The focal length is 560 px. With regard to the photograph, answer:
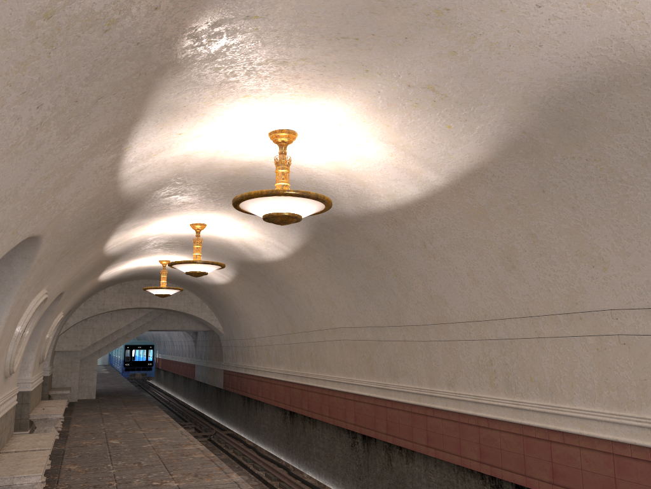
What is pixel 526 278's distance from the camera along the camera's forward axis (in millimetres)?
5981

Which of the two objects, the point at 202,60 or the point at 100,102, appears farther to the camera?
the point at 202,60

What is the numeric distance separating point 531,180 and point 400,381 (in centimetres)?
468

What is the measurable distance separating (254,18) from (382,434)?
7.56 meters

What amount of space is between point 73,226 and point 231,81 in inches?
113

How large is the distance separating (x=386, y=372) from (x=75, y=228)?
534 cm

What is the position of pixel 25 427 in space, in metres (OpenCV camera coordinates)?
(-5.97, 3.64, 11.23)

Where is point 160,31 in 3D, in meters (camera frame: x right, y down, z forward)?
(-0.89, -1.14, 3.03)

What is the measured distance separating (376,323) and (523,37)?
6.19 metres

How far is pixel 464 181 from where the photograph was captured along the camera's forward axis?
5708 mm

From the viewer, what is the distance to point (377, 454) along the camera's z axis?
9661mm

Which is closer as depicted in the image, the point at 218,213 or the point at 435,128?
the point at 435,128

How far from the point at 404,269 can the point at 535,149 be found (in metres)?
3.37

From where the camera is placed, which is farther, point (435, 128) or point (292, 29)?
point (435, 128)

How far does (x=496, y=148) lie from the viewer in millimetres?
5059

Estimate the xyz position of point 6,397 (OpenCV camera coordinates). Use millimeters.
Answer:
(-4345, 2084, 7684)

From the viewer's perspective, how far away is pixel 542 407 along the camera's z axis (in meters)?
6.09

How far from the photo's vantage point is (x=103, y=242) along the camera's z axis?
885 cm

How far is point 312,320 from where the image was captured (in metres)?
11.9

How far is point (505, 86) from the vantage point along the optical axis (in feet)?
14.2

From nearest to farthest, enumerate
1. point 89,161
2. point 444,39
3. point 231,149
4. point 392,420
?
point 444,39
point 89,161
point 231,149
point 392,420

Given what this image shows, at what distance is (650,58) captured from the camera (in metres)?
3.58

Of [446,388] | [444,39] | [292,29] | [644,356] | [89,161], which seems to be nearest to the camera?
[292,29]
